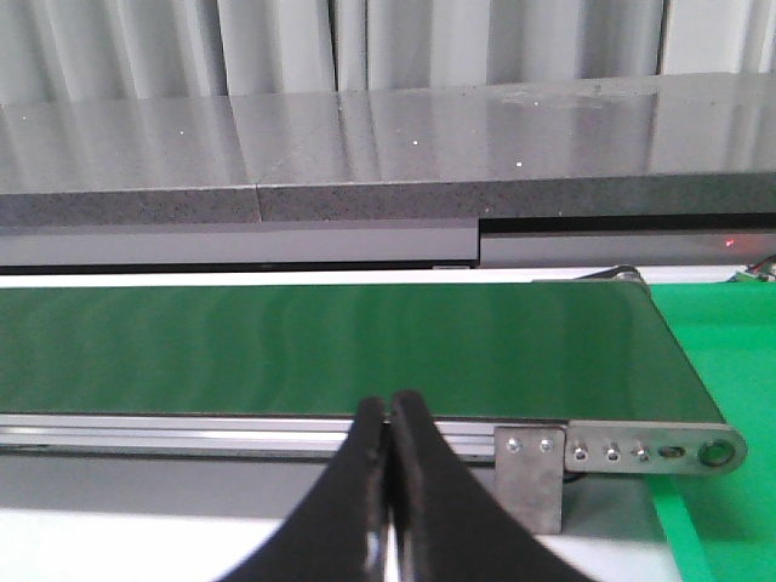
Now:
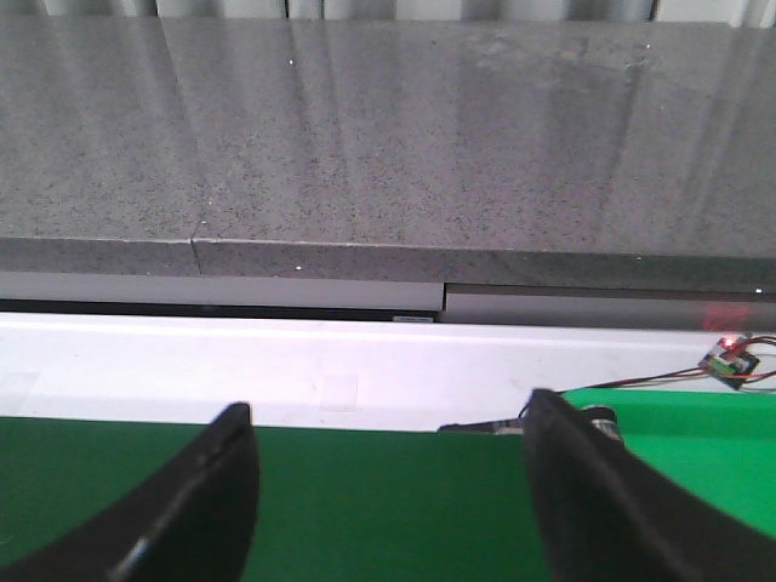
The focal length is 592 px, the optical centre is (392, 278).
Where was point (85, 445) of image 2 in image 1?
[163, 298]
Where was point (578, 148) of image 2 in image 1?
[595, 132]
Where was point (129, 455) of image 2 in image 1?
[201, 302]
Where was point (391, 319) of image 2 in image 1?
[431, 267]
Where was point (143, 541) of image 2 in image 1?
on the gripper
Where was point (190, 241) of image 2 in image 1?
[255, 187]
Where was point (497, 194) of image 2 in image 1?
[523, 155]
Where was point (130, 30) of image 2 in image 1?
[202, 103]
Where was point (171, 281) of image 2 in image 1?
[235, 236]
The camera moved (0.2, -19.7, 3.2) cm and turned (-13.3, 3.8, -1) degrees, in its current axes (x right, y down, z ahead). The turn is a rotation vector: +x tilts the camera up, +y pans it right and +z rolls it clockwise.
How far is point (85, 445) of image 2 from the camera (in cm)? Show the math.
Match in image 1: (163, 298)
Lens distortion: small
Without the rotation = (163, 298) rotated by (13.3, -3.8, 1) degrees = (112, 153)
Shift in y = 153 - 445 = -292 px
Pixels from centre = 153 - 278 = -125 px
Depth = (focal length * move down - pixels from centre * move ahead) / shift = (592 * (-19.7) - (-125) * 3.2) / (-292) = (-11662.4 - (-400)) / (-292) = -11262.4 / (-292) = 38.6 cm
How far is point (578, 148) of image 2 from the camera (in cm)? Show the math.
Match in image 1: (595, 132)
Lens distortion: small
Without the rotation = (595, 132) rotated by (13.3, -3.8, 1) degrees = (572, -17)
Shift in y = -17 - 148 = -165 px
Pixels from centre = -17 - 278 = -295 px
Depth = (focal length * move down - pixels from centre * move ahead) / shift = (592 * (-19.7) - (-295) * 3.2) / (-165) = (-11662.4 - (-944)) / (-165) = -10718.4 / (-165) = 65.0 cm
